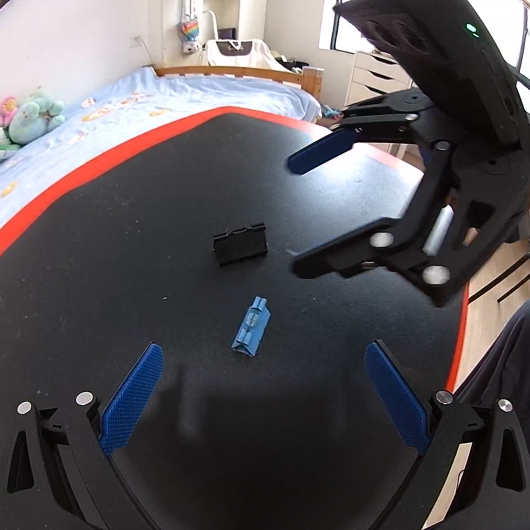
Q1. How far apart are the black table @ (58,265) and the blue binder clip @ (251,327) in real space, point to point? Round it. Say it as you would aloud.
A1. Nineteen centimetres.

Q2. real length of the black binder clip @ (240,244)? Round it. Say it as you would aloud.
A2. Four centimetres.

